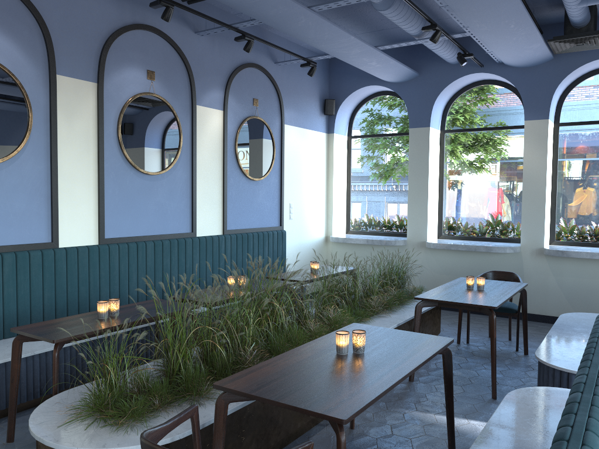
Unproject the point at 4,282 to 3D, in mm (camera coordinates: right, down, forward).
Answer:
(-2374, 464, 4174)

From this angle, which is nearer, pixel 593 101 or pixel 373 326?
pixel 373 326

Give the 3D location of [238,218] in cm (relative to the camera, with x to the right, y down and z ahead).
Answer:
(-78, -8, 672)

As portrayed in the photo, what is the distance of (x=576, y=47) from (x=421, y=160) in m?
2.44

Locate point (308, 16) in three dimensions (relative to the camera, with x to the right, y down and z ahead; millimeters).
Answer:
(91, -2077, 5181)

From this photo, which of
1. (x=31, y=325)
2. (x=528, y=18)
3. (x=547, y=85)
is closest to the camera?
(x=31, y=325)

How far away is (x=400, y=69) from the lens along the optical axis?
23.8 feet

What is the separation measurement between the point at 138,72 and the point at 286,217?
10.2 feet

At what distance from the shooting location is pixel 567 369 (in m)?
3.61

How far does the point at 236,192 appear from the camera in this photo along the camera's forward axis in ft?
21.8

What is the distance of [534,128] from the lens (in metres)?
6.86

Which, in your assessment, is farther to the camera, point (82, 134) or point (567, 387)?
point (82, 134)

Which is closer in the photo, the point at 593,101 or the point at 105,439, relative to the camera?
the point at 105,439

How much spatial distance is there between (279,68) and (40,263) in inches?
170

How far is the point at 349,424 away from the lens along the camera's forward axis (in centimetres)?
373

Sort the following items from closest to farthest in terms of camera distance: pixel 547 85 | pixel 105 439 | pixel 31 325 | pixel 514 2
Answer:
pixel 105 439
pixel 31 325
pixel 514 2
pixel 547 85

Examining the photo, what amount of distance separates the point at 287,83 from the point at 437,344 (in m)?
5.32

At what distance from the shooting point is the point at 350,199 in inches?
352

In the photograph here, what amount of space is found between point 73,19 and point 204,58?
1682 millimetres

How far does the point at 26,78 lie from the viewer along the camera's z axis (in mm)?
4335

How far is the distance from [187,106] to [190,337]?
3480mm

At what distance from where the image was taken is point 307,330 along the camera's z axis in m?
4.19

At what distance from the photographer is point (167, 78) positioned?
5618 mm
